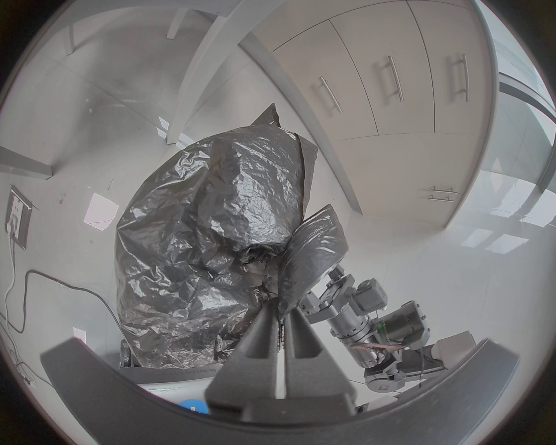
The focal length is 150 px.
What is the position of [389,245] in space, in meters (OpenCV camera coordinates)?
(0.829, 0.165, 0.945)

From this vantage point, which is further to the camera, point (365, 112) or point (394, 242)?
point (394, 242)

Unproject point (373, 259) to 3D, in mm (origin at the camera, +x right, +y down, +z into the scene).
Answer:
(708, 273, 983)

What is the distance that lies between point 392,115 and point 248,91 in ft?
1.700

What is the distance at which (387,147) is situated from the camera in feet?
1.682

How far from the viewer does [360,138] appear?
0.542 m

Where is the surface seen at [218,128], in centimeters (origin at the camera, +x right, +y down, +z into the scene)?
(-17.9, -28.6, 39.0)

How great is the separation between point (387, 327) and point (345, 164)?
0.781 meters

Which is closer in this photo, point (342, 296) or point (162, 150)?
point (342, 296)

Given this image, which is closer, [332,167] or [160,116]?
[160,116]

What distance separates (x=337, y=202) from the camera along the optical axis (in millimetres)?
1023

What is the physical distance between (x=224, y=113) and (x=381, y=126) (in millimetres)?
564

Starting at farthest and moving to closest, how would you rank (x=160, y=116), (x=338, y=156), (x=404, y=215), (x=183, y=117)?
(x=404, y=215)
(x=338, y=156)
(x=160, y=116)
(x=183, y=117)

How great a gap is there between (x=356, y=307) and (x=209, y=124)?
53.9 centimetres

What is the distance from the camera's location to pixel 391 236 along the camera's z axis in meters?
0.959

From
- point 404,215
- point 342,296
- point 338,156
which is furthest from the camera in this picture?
point 404,215

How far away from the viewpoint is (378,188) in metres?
0.781

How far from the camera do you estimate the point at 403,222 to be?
93.6 cm

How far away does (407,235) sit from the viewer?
88.5 cm

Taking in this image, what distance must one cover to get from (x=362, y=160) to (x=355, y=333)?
2.443ft

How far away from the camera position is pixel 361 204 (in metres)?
1.020

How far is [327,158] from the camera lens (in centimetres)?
83.7

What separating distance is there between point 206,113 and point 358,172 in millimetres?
763
